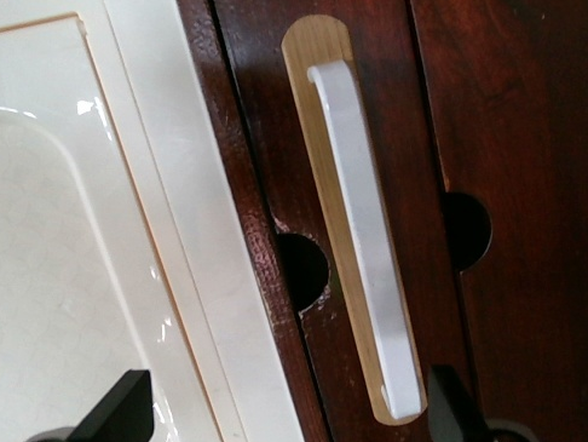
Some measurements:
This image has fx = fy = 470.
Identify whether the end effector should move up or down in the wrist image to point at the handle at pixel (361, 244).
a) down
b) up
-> b
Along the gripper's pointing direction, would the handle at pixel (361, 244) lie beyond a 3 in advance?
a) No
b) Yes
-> a
